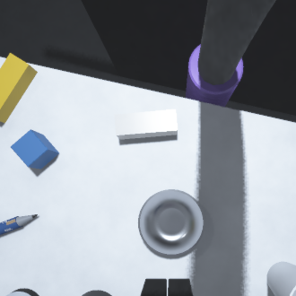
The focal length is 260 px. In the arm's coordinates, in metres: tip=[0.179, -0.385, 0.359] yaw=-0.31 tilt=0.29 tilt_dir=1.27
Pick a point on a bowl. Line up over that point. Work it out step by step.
Bowl: pixel (171, 222)
Spot straight below the gripper: (173, 218)
Error right in the image: about -0.004 m
Error up in the image: about -0.008 m
Image right, in the arm's axes = (cos(yaw), sin(yaw)) = (cos(-0.31), sin(-0.31)) = (0.952, -0.305)
Image up, in the arm's axes = (-sin(yaw), cos(yaw)) = (0.305, 0.952)
Move = error right * image right + error up * image up = -0.004 * (0.952, -0.305) + (-0.008) * (0.305, 0.952) = (-0.006, -0.006) m
Goal = tip + move = (0.179, -0.385) + (-0.006, -0.006) = (0.173, -0.391) m
Distance to move = sqrt((-0.006)^2 + (-0.006)^2) = 0.008 m
Lined up to begin with (within 0.02 m)? 0.008 < 0.02, so yes
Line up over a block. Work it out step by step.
Block: pixel (145, 124)
Spot straight below the gripper: (173, 218)
Error right in the image: about -0.045 m
Error up in the image: about 0.149 m
Image right, in the arm's axes = (cos(yaw), sin(yaw)) = (cos(-0.31), sin(-0.31)) = (0.952, -0.305)
Image up, in the arm's axes = (-sin(yaw), cos(yaw)) = (0.305, 0.952)
Move = error right * image right + error up * image up = -0.045 * (0.952, -0.305) + 0.149 * (0.305, 0.952) = (0.003, 0.156) m
Goal = tip + move = (0.179, -0.385) + (0.003, 0.156) = (0.182, -0.229) m
Distance to move = sqrt(0.003^2 + 0.156^2) = 0.156 m
Lined up to begin with (within 0.02 m)? 0.156 >= 0.02, so no
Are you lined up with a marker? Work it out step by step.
Marker: pixel (2, 228)
Spot straight below the gripper: (173, 218)
Error right in the image: about -0.274 m
Error up in the image: about -0.014 m
Image right, in the arm's axes = (cos(yaw), sin(yaw)) = (cos(-0.31), sin(-0.31)) = (0.952, -0.305)
Image up, in the arm's axes = (-sin(yaw), cos(yaw)) = (0.305, 0.952)
Move = error right * image right + error up * image up = -0.274 * (0.952, -0.305) + (-0.014) * (0.305, 0.952) = (-0.265, 0.070) m
Goal = tip + move = (0.179, -0.385) + (-0.265, 0.070) = (-0.086, -0.315) m
Distance to move = sqrt((-0.265)^2 + 0.070^2) = 0.274 m
Lined up (within 0.02 m)? 0.274 >= 0.02, so no
